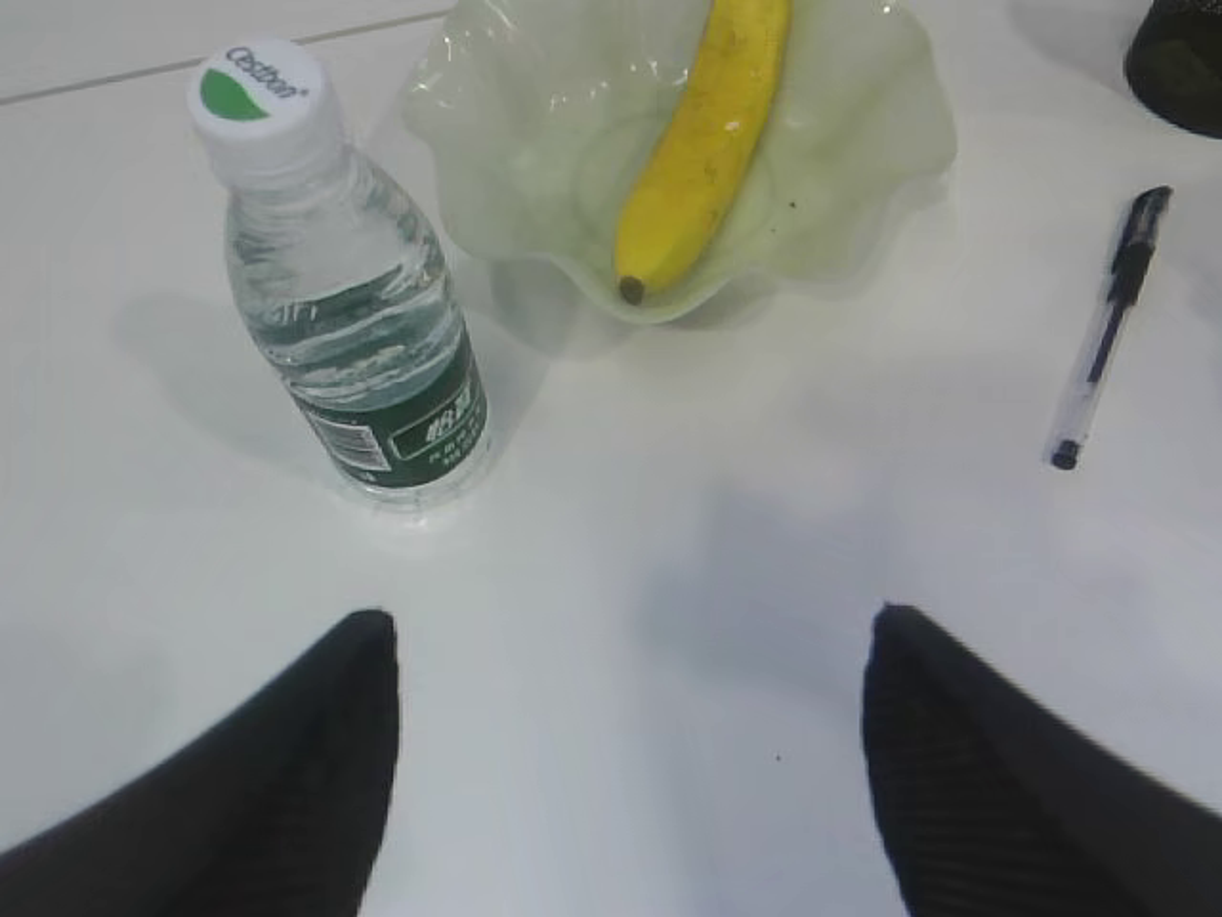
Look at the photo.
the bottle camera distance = 25.3 centimetres
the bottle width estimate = 5.7 centimetres
